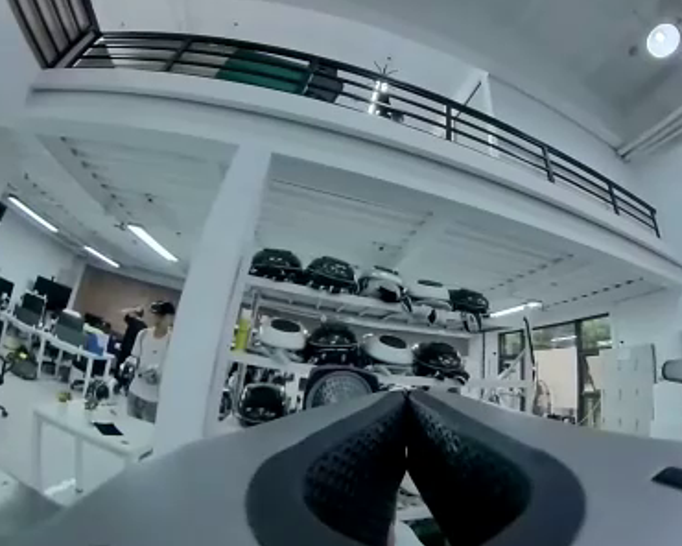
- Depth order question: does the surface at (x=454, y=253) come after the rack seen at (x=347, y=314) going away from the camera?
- Yes.
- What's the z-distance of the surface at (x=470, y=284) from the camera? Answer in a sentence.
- In this image, the depth of the surface at (x=470, y=284) is roughly 4.11 m.
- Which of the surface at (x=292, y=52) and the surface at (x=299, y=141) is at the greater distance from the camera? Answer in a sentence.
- Between the surface at (x=299, y=141) and the surface at (x=292, y=52), the one that lies farther from the camera is the surface at (x=292, y=52).
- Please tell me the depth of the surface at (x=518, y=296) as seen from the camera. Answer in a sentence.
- From where the picture was taken, the surface at (x=518, y=296) is about 4.10 m away.
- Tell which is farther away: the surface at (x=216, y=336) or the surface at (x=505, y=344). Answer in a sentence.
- Looking at the surface at (x=216, y=336) and the surface at (x=505, y=344), the one further back is the surface at (x=505, y=344).
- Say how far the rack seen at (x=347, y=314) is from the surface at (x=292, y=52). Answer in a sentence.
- A string stretched from the rack seen at (x=347, y=314) to the surface at (x=292, y=52) would measure 2.43 m.
